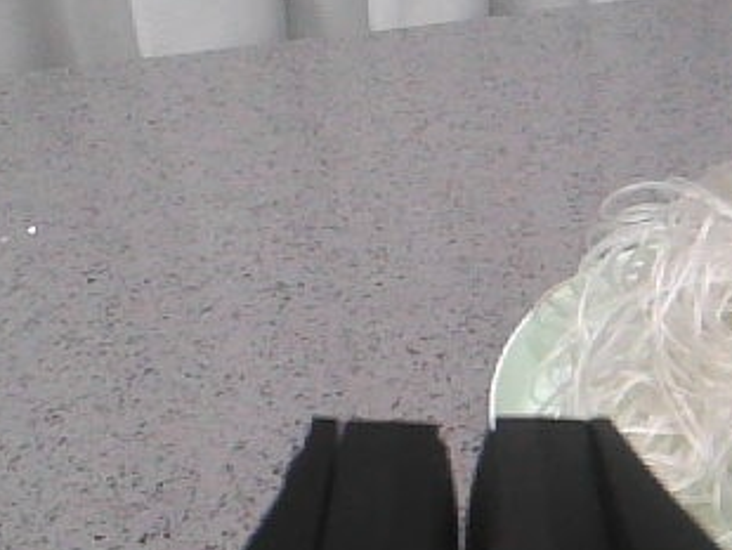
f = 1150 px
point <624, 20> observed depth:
0.639 metres
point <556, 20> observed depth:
0.649 metres
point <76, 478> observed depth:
0.384 metres
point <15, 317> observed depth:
0.464 metres
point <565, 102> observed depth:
0.562 metres
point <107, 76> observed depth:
0.651 metres
